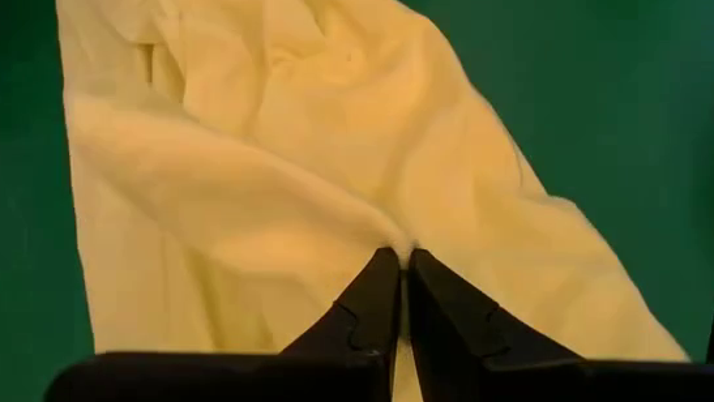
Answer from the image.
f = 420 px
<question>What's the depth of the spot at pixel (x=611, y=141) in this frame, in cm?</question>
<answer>25.8 centimetres</answer>
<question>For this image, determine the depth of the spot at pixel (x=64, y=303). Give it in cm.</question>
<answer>26.5 centimetres</answer>
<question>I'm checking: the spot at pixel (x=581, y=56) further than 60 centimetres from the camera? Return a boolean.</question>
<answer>False</answer>
